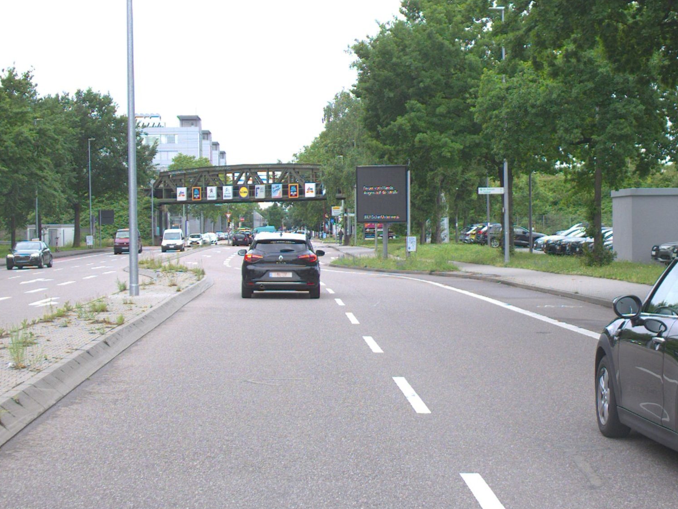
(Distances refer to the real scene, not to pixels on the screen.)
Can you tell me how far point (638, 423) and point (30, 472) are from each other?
4.08 meters

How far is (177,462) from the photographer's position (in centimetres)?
1007

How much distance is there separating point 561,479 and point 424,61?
187 feet

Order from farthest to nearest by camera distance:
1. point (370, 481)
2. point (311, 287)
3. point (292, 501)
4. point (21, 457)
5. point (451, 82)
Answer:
1. point (451, 82)
2. point (311, 287)
3. point (21, 457)
4. point (370, 481)
5. point (292, 501)

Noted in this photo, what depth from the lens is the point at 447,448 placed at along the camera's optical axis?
10857mm

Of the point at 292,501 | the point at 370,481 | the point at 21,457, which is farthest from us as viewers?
the point at 21,457

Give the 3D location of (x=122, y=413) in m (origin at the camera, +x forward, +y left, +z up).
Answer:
(12.57, 1.76, -1.28)

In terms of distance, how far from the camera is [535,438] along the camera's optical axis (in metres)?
11.5

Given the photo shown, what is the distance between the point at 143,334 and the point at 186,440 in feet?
30.9

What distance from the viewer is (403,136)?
66800 mm

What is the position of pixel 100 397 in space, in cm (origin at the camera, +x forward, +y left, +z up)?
(1368, 211, -125)

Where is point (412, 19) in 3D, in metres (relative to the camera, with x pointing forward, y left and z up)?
(73.67, -3.48, 11.12)

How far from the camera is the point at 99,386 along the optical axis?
578 inches

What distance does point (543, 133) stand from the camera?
48.3 meters

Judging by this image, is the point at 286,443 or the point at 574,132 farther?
the point at 574,132

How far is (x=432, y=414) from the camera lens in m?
12.7

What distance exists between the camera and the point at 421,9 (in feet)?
239

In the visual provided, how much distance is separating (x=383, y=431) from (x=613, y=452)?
179cm

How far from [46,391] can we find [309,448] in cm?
311

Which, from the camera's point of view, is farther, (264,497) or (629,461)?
(629,461)

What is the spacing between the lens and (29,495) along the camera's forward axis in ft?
28.7

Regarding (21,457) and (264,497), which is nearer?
(264,497)

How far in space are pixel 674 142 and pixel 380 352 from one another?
30262mm
